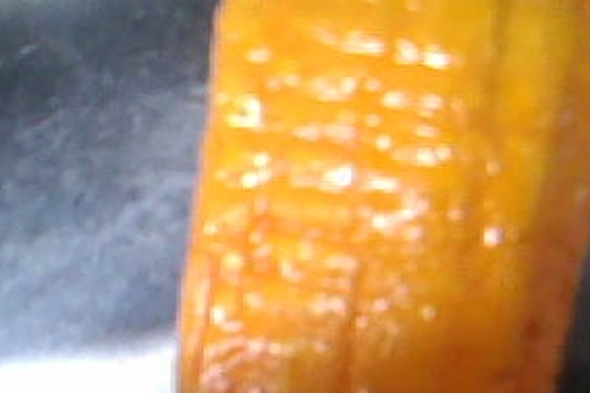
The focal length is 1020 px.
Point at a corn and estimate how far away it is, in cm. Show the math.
Pixel: (391, 265)
Edge pixels: (186, 271), (569, 319)
Span in pixels = √((569 − 186)² + (319 − 271)²) = 386 px
True span ≈ 3.6 cm
Distance from the camera = focal length × true span / span in pixels = 1020 × 3.6 / 386 = 9.5 cm
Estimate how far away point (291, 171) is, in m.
0.09
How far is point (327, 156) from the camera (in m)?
0.09
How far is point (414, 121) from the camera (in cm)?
9.0
